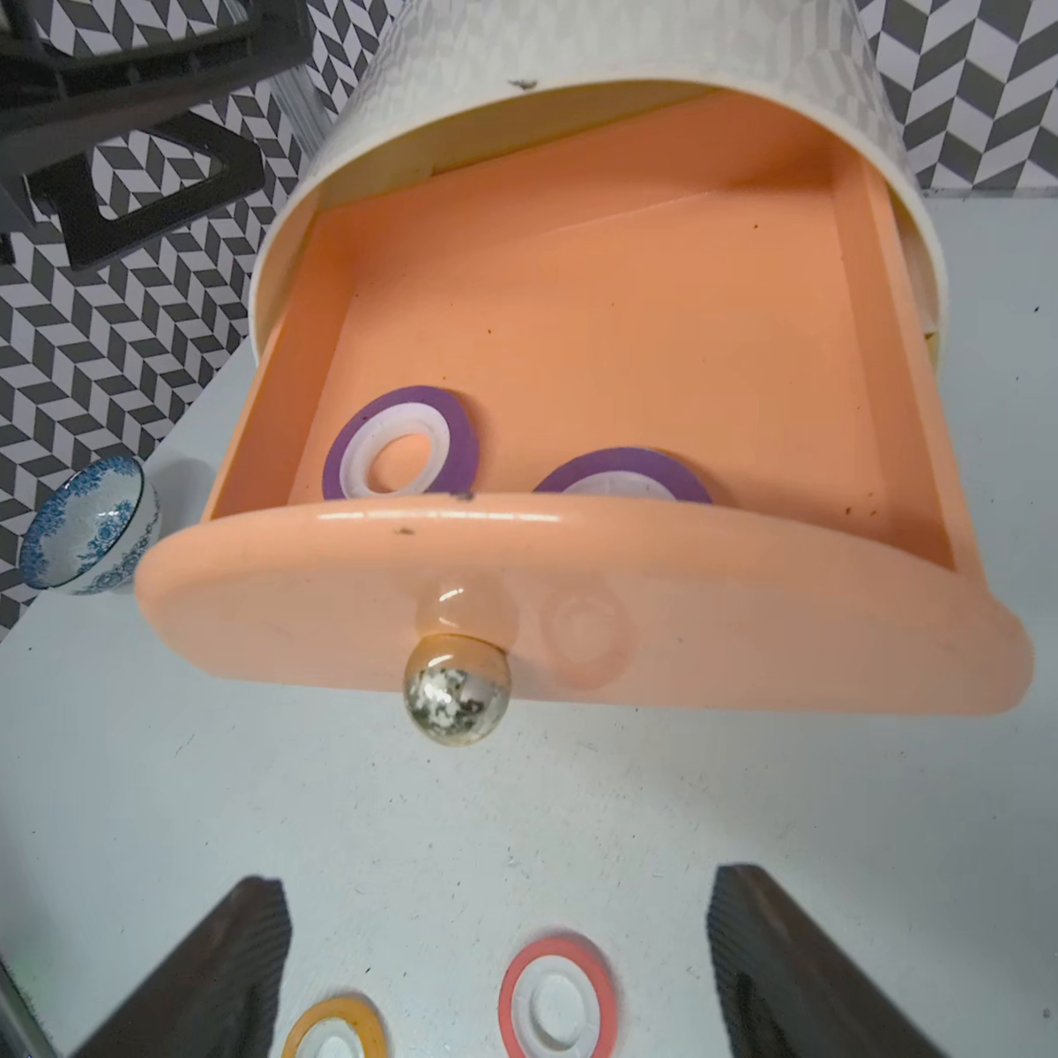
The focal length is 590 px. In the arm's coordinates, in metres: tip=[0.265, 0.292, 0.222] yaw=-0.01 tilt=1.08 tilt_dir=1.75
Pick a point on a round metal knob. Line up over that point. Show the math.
Round metal knob: pixel (453, 687)
Going straight down, the gripper lands at: (621, 944)
Gap right in the image ≈ -0.005 m
Gap up in the image ≈ 0.033 m
Image right, in the arm's axes = (cos(yaw), sin(yaw)) = (cos(-0.01), sin(-0.01)) = (1.000, -0.010)
Image up, in the arm's axes = (-sin(yaw), cos(yaw)) = (0.010, 1.000)
Move = gap right * image right + gap up * image up = -0.005 * (1.000, -0.010) + 0.033 * (0.010, 1.000) = (-0.005, 0.033) m
New position = tip + move = (0.265, 0.292) + (-0.005, 0.033) = (0.260, 0.325) m
Distance to move = sqrt((-0.005)^2 + 0.033^2) = 0.033 m
Lined up already (within 0.02 m)? 0.033 >= 0.02, so no
